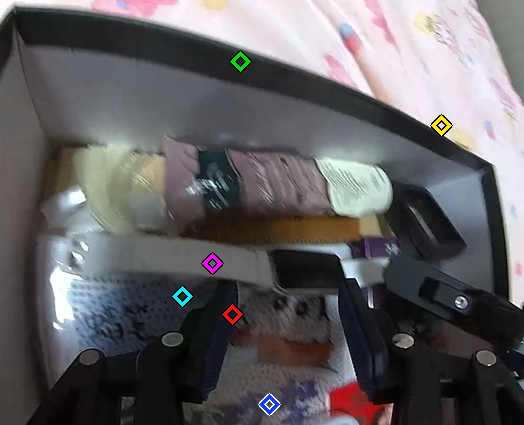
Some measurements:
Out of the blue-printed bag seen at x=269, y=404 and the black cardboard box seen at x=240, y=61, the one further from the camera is the blue-printed bag.
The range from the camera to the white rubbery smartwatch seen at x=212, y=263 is twelve centimetres.
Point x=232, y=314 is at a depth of eleven centimetres.
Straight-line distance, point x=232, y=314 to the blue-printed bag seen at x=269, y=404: six centimetres.
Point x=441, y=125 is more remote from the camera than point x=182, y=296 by fifteen centimetres.
